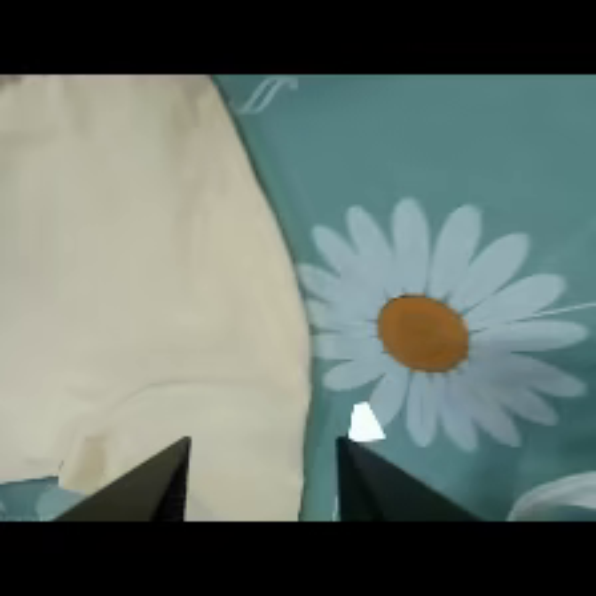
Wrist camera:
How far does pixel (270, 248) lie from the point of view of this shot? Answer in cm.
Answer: 26.8 centimeters
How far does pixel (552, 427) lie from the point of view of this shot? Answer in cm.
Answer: 24.7 centimeters
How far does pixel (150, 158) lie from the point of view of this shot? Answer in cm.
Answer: 28.0 centimeters
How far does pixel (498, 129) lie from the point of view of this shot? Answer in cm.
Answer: 20.5 centimeters
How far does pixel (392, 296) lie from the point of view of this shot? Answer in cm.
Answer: 25.4 centimeters
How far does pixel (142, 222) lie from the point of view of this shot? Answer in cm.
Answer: 29.5 centimeters
